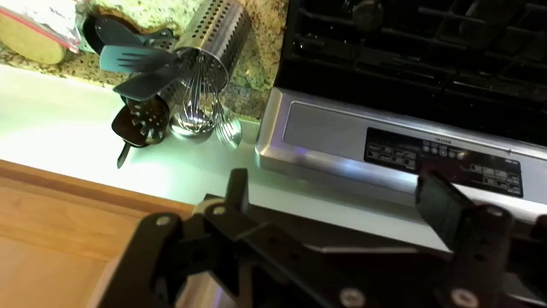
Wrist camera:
By my estimate, point (466, 265) is 0.080 m from the camera.
Point (427, 193) has a depth from the camera of 0.151 m.
The depth of point (281, 140) is 0.645 m.
